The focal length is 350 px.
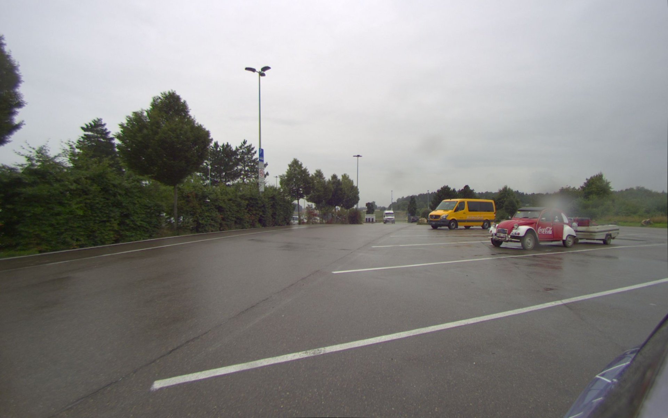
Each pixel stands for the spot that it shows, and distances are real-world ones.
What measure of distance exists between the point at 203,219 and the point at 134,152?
4.12 m

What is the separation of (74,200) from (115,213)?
1468 millimetres

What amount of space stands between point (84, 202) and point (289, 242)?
6795 mm

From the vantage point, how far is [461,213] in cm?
2556

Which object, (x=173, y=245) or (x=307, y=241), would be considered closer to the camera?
(x=173, y=245)

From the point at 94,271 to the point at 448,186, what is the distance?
45.2 meters

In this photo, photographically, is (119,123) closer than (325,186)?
Yes

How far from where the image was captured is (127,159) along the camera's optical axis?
14.8 meters

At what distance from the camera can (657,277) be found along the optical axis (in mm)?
7488

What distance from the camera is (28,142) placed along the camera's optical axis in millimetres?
10346

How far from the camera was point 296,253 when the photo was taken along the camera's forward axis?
32.9ft

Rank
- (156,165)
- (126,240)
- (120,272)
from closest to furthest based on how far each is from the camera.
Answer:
1. (120,272)
2. (126,240)
3. (156,165)

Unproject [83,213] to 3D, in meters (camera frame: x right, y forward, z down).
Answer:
(-7.87, 11.06, 0.27)

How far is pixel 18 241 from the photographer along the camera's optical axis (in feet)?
31.6

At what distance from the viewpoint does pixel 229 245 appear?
37.5 ft

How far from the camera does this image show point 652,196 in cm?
6021

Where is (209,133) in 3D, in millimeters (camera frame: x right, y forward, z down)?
(-5740, 16543, -3308)

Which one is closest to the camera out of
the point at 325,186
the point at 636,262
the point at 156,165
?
the point at 636,262

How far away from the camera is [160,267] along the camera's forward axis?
7640 millimetres

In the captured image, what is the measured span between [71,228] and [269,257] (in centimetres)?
652

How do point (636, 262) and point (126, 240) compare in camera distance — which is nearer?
point (636, 262)

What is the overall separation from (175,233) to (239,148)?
1495 inches

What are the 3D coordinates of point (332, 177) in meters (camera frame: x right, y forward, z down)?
(0.39, 40.88, -3.10)
